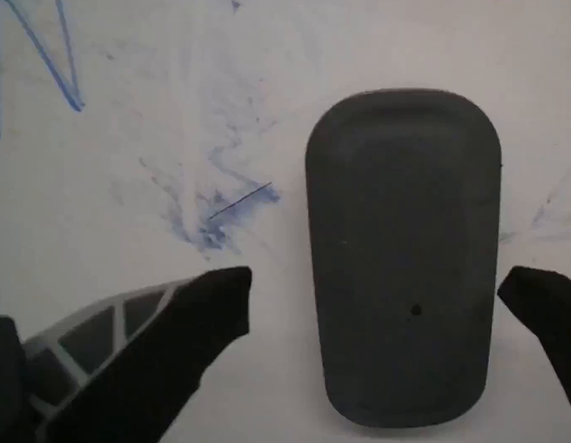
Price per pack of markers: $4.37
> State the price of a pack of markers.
A pack of markers costs $4.37.
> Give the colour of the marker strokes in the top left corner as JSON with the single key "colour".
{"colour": "blue"}
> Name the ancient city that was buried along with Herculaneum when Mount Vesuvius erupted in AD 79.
The city was Pompeii.
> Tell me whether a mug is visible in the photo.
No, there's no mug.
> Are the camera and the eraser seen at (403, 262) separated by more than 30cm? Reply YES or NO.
NO
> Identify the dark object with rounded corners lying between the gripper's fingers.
It looks like a whiteboard eraser.
